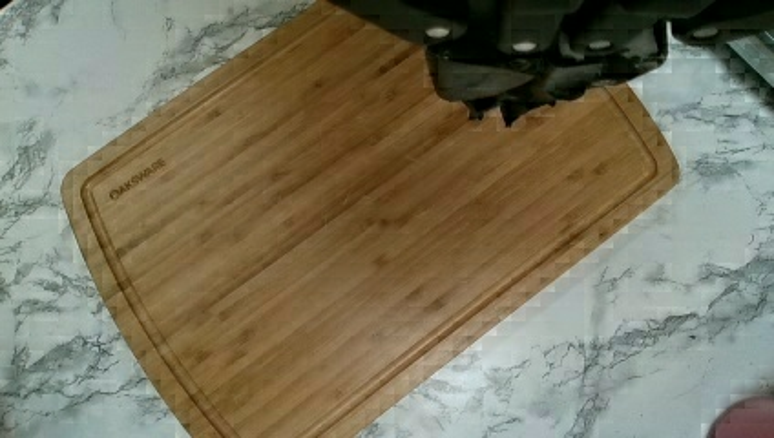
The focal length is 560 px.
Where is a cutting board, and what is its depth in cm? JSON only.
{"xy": [366, 238], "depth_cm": 42.5}
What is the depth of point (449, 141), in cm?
43.9
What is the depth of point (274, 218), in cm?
43.2
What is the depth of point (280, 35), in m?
0.467
